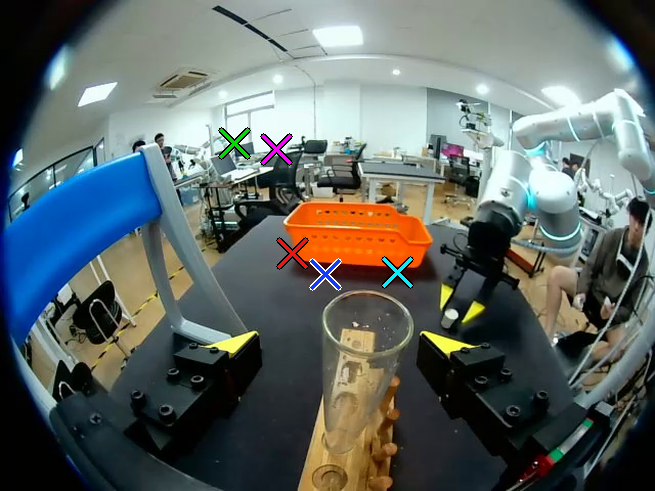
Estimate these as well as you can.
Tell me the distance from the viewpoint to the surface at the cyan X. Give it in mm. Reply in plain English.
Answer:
From the viewpoint of this photo, the surface at the cyan X is 420 millimeters away.
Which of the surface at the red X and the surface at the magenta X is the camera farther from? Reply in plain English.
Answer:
Comparing the surface at the red X with the surface at the magenta X, the object at greater depth is the surface at the magenta X.
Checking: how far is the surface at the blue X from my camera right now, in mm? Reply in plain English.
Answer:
In this image, the depth of the surface at the blue X is roughly 417 millimeters.
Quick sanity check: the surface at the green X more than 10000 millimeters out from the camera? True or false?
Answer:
false
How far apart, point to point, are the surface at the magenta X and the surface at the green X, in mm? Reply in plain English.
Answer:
The surface at the magenta X and the surface at the green X sit about 1393 millimeters from each other.
